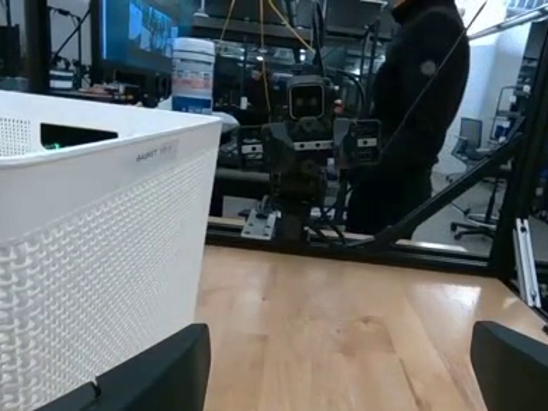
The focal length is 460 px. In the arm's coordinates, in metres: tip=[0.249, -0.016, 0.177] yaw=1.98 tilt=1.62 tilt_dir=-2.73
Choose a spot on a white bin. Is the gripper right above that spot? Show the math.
White bin: pixel (21, 247)
Where the gripper would land: below the picture
Offset right in the picture ≈ -0.094 m
Offset up in the picture ≈ 0.032 m
Picture right, in the arm's axes = (cos(yaw), sin(yaw)) = (cos(1.98), sin(1.98)) = (-0.398, 0.917)
Picture up, in the arm's axes = (-sin(yaw), cos(yaw)) = (-0.917, -0.398)
Move = offset right × picture right + offset up × picture up = -0.094 × (-0.398, 0.917) + 0.032 × (-0.917, -0.398) = (0.008, -0.099) m
New position = tip + move = (0.249, -0.016) + (0.008, -0.099) = (0.257, -0.115) m
Distance to move = √(0.008² + (-0.099)²) = 0.099 m
Lined up (within 0.02 m)? 0.099 ≥ 0.02, so no
